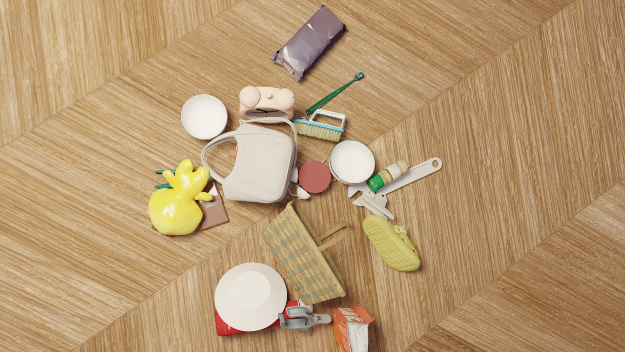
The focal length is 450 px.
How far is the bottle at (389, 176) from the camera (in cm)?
116.1
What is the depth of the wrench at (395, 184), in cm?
119.6
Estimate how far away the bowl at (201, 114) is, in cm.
111.6
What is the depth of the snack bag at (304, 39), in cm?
116.4
